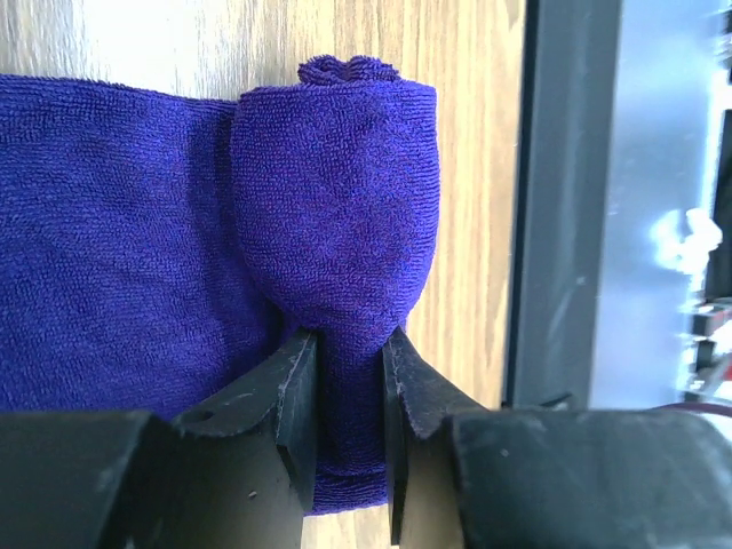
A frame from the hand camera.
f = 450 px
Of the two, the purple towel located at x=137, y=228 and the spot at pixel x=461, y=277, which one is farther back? the spot at pixel x=461, y=277
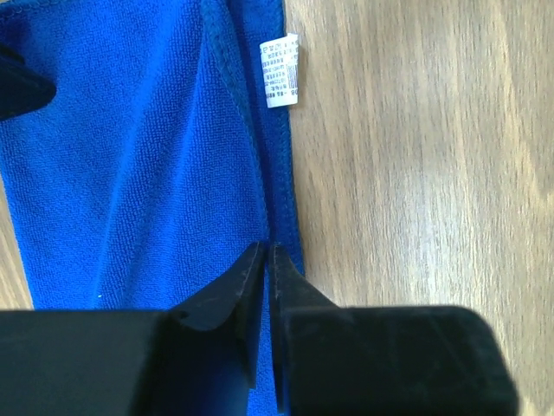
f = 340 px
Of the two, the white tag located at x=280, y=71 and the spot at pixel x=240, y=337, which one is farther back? the white tag located at x=280, y=71
